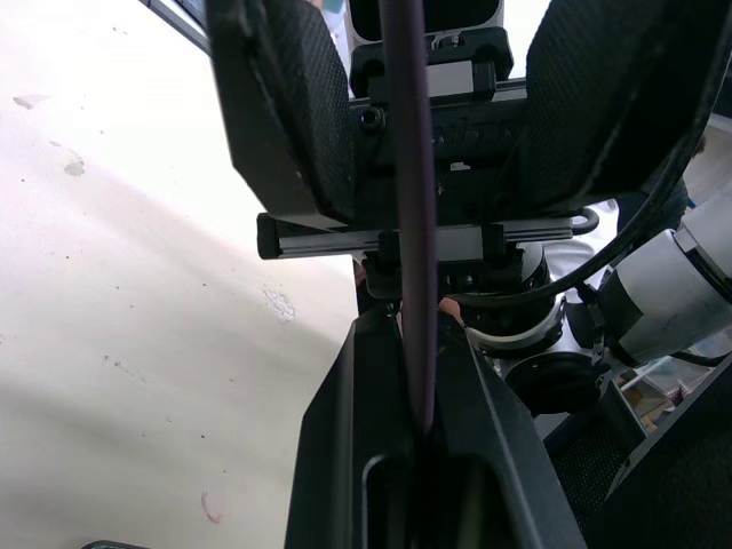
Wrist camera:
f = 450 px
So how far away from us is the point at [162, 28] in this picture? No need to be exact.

51 centimetres

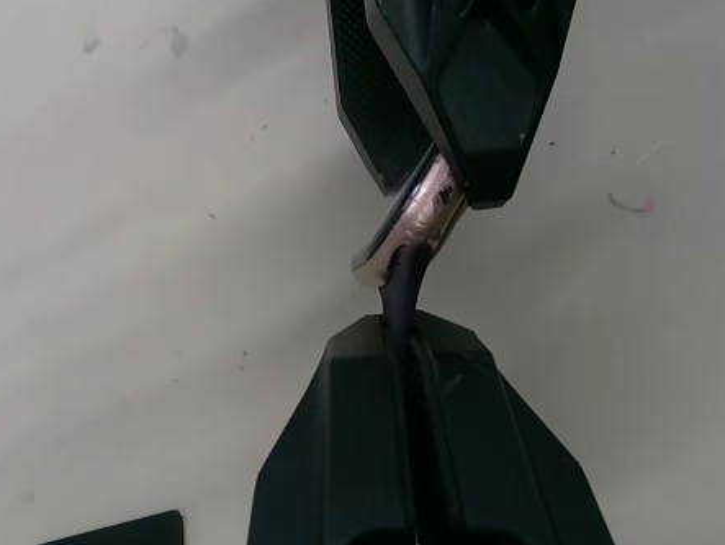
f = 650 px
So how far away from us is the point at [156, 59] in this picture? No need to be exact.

29 centimetres

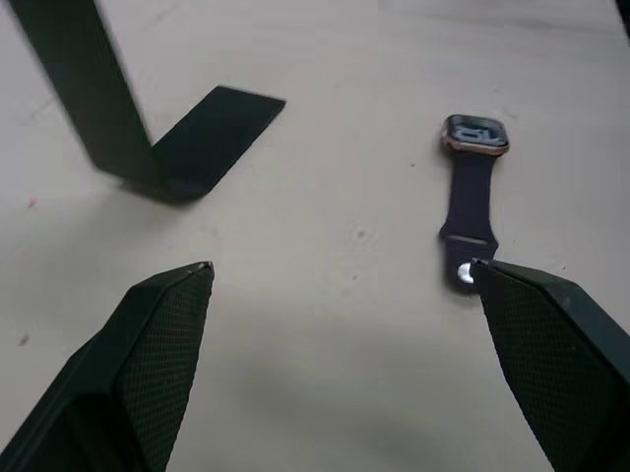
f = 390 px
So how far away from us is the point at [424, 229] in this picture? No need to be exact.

20 centimetres

